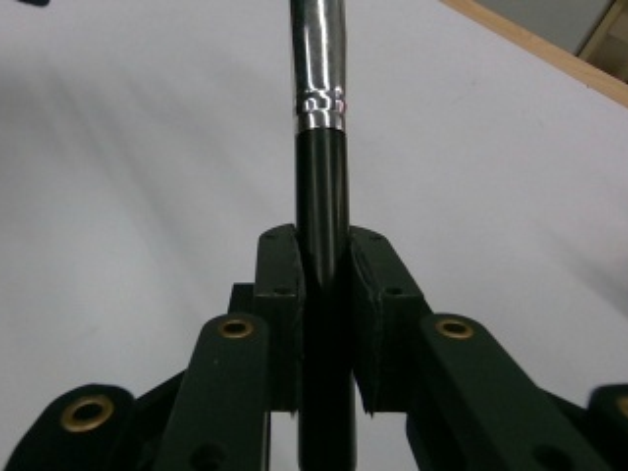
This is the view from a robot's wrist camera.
**I want the one farther from the camera, the point at column 352, row 279 or the point at column 450, row 281.
[1] the point at column 450, row 281
[2] the point at column 352, row 279**
1

**I want to know how far the point at column 352, row 279 is from the point at column 389, row 385.
[1] 0.02 metres
[2] 0.01 metres**
1

**Could you check if the point at column 318, row 216 is closer to the camera than 0.06 metres?
[1] No
[2] Yes**
1

**how far apart the point at column 165, row 183 and the point at column 377, row 106
[1] 0.17 metres
[2] 0.29 metres**
1

